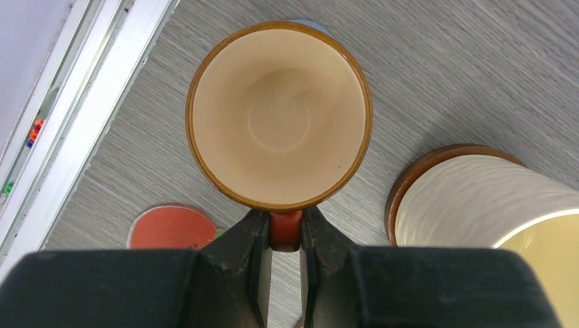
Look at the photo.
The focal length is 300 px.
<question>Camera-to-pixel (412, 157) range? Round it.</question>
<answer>around 21 centimetres</answer>
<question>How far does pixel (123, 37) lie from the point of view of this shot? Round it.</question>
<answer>around 21 centimetres</answer>
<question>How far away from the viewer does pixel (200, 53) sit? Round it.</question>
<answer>around 20 centimetres</answer>
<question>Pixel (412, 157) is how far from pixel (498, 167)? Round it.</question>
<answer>around 5 centimetres</answer>
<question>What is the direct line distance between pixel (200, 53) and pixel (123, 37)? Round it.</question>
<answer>around 6 centimetres</answer>
